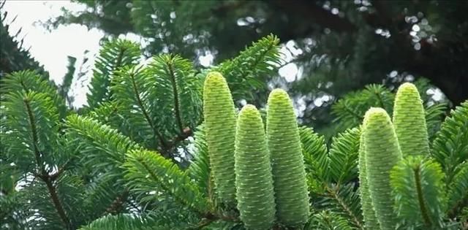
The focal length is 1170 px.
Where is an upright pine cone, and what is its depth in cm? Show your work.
Position in the image: (219, 134)
Edge pixels: (215, 71), (228, 203)
Size in pixels = sqrt((228 - 215)**2 + (203 - 71)**2) = 133 px
Real size ~ 12.7 cm
Depth = focal length * real size / size in pixels = 1170 * 12.7 / 133 = 111.7 cm
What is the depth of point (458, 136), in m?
1.13
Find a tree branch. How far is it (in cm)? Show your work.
Position in the image: (145, 112)
Edge pixels: (130, 74), (163, 147)
Size in pixels = sqrt((163 - 130)**2 + (147 - 74)**2) = 80 px
Real size ~ 8.8 cm
Depth = focal length * real size / size in pixels = 1170 * 8.8 / 80 = 128.7 cm
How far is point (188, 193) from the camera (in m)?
1.13
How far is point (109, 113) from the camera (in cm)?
131.6
